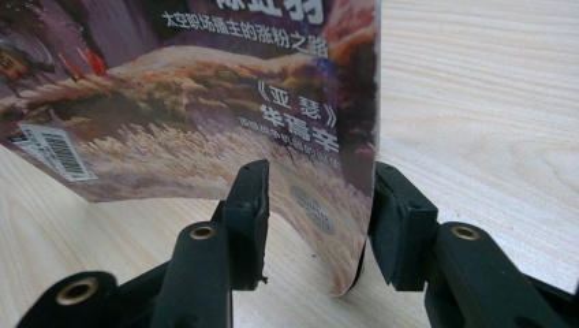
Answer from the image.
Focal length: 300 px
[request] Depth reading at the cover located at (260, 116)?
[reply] approx. 8.6 cm
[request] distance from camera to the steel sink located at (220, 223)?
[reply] no steel sink in view
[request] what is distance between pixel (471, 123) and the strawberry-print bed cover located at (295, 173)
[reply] not in view
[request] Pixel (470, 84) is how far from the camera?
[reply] approx. 18.0 cm
